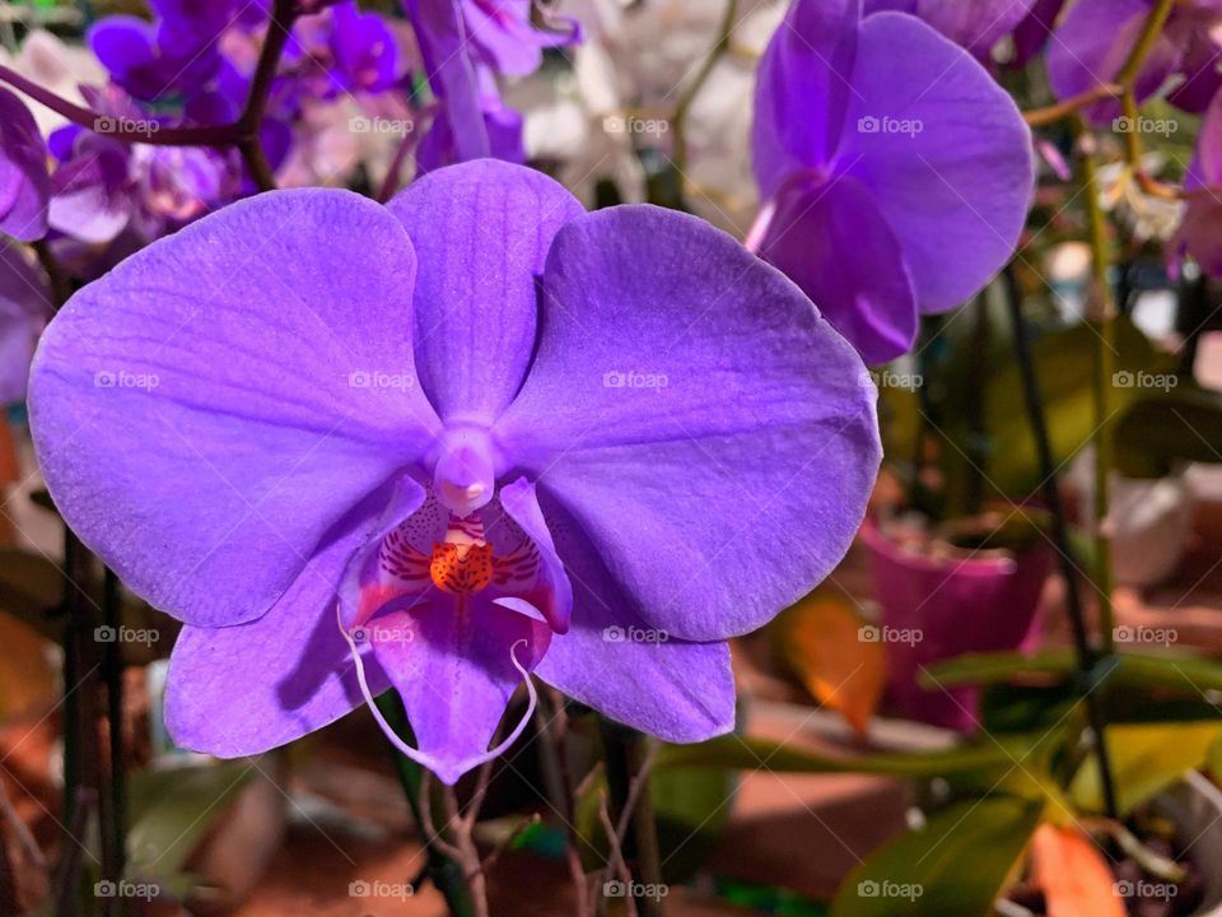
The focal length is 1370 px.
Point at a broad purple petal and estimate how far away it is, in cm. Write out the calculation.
Position in the image: (691, 420)
Endpoints: (592, 214), (783, 604)
Size in the image = sqrt((783 - 592)^2 + (604 - 214)^2) = 434 px
True size ≈ 5.4 cm
Depth = focal length * true size / size in the image = 1370 * 5.4 / 434 = 17.0 cm
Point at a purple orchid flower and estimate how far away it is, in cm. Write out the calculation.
Position in the image: (451, 454)
Endpoints: (37, 447), (877, 460)
Size in the image = sqrt((877 - 37)^2 + (460 - 447)^2) = 840 px
True size ≈ 10.5 cm
Depth = focal length * true size / size in the image = 1370 * 10.5 / 840 = 17.1 cm
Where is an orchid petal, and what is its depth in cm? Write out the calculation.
Position in the image: (233, 403)
Endpoints: (111, 563), (374, 204)
Size in the image = sqrt((374 - 111)^2 + (563 - 204)^2) = 445 px
True size ≈ 5.4 cm
Depth = focal length * true size / size in the image = 1370 * 5.4 / 445 = 16.6 cm
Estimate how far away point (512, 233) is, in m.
0.17
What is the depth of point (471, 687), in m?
0.17
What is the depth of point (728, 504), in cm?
17.2
